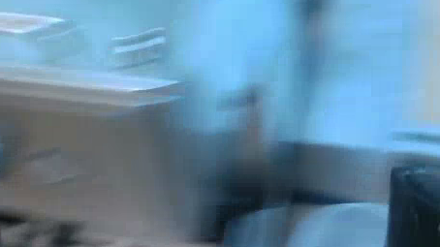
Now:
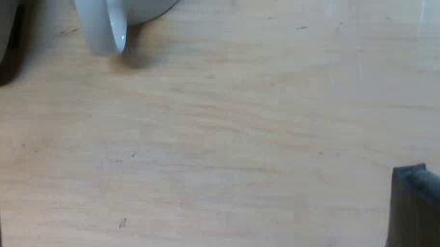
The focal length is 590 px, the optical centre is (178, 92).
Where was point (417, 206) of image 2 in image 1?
on the gripper
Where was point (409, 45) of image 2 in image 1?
out of view
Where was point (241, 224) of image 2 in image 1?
out of view
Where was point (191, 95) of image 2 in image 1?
out of view
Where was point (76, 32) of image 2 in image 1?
out of view
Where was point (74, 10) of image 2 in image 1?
out of view
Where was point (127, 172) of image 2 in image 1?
out of view
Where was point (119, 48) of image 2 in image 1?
out of view
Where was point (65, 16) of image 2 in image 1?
out of view
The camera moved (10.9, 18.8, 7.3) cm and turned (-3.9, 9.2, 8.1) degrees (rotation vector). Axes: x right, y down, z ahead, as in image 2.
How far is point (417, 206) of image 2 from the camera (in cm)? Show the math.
In image 1: it moves with the camera, so can't triangulate
Estimated depth ≈ 9.7 cm
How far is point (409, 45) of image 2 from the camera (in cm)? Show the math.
In image 1: out of view, so can't triangulate
Estimated depth ≈ 33.2 cm
